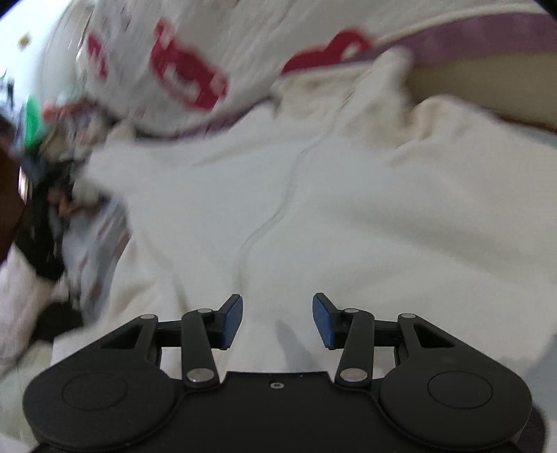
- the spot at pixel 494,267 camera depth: 12.9 centimetres
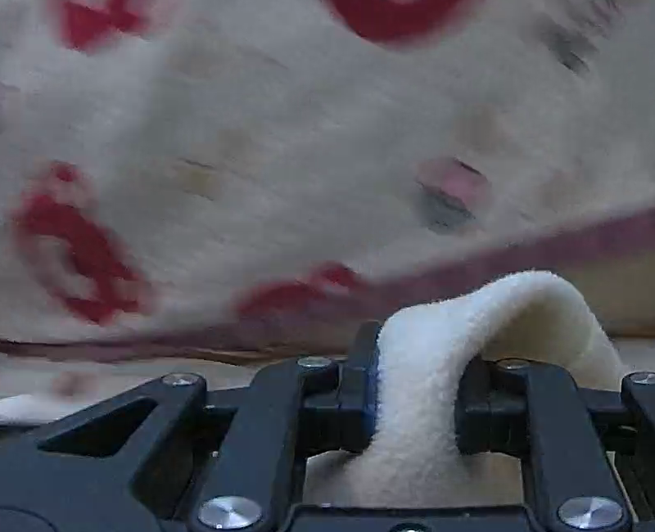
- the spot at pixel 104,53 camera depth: 64.0 centimetres
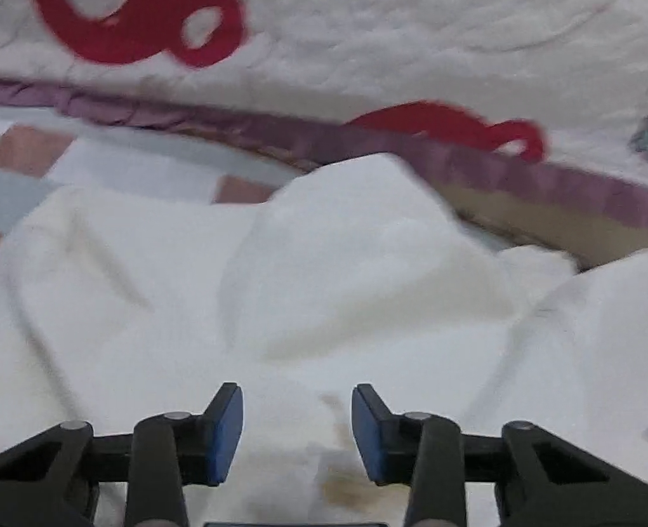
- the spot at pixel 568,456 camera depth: 8.2 centimetres
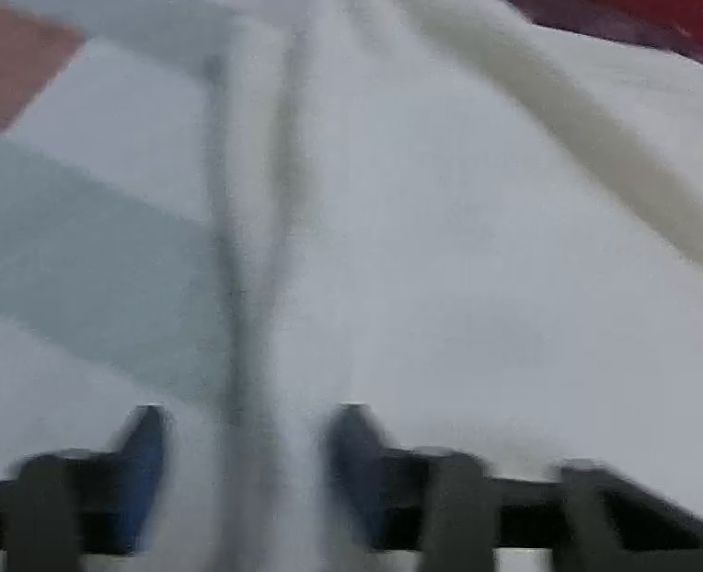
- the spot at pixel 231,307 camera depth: 23.2 centimetres
